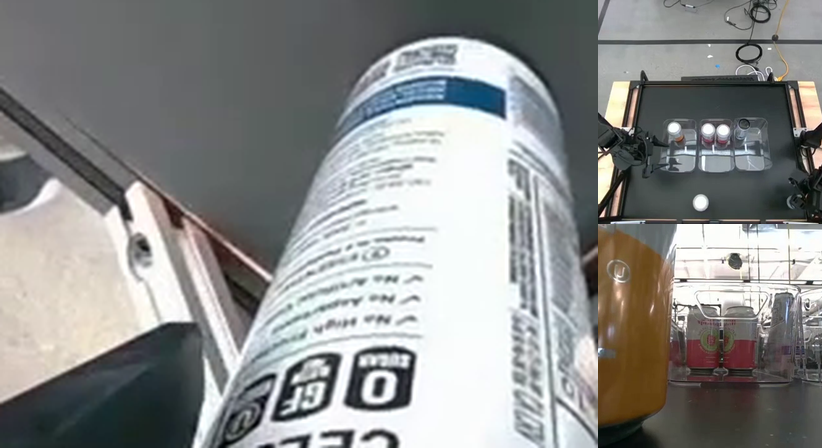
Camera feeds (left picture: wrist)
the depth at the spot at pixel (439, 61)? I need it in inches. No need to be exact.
roughly 7 inches

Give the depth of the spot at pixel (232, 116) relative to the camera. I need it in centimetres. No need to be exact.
roughly 24 centimetres

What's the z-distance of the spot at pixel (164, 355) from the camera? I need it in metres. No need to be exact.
roughly 0.10 metres

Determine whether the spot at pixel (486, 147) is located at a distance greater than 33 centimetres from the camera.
no

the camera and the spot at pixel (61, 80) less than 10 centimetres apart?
no

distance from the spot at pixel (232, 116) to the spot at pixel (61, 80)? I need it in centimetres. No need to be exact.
roughly 5 centimetres

